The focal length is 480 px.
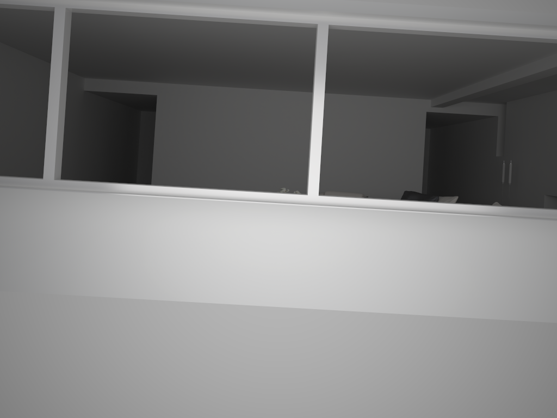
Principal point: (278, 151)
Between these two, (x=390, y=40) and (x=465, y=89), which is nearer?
(x=390, y=40)

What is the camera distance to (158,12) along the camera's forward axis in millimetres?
3543

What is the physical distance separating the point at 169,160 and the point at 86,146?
177 cm

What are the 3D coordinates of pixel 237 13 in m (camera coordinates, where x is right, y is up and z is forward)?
(-0.30, 1.02, 3.55)

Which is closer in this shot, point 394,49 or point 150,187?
point 150,187

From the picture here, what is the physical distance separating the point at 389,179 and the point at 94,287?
6542 mm

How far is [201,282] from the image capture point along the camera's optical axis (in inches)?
151

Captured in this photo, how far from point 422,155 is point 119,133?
6.97 metres

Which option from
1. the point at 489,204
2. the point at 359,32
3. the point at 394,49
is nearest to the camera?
the point at 359,32

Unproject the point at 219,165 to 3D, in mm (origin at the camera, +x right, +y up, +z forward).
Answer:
(-1135, -263, 9208)

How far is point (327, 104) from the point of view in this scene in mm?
9253

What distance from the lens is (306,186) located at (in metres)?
9.23

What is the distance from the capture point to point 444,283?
3.86m

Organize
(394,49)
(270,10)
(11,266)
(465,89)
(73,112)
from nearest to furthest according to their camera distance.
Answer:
1. (270,10)
2. (11,266)
3. (394,49)
4. (465,89)
5. (73,112)

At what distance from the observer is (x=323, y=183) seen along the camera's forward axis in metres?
9.23

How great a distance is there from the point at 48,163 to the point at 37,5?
117 centimetres

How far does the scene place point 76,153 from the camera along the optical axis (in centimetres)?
904

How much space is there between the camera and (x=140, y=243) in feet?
12.6

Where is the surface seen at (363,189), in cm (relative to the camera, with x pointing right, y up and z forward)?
(164, -74, 923)

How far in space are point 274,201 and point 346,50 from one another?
2759mm

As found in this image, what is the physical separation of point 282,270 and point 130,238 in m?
1.24

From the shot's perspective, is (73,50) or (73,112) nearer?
(73,50)

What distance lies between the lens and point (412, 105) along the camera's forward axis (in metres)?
9.27
